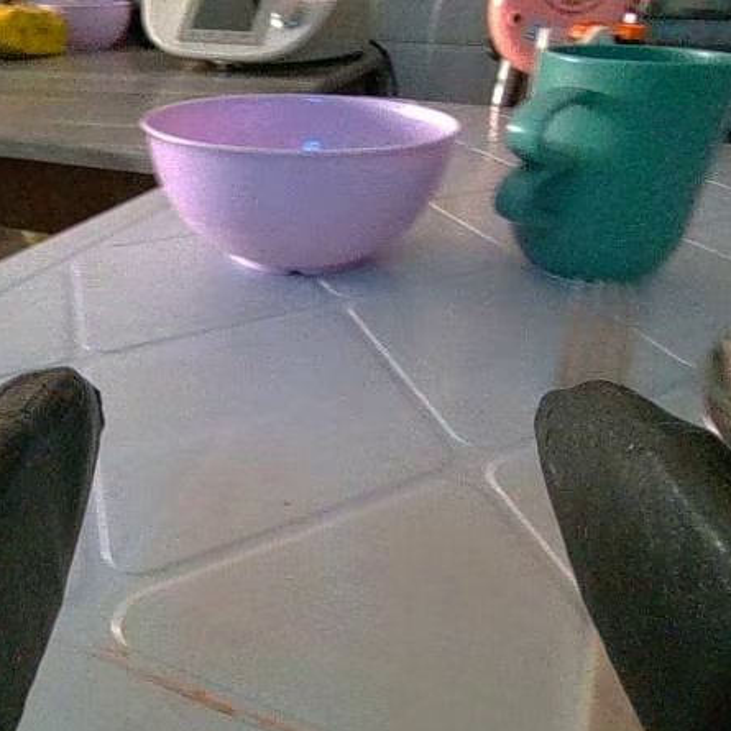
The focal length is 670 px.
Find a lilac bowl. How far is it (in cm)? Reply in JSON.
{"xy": [301, 181], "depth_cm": 24.8}
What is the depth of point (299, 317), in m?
0.27
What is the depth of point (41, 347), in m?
0.24
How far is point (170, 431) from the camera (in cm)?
20.1
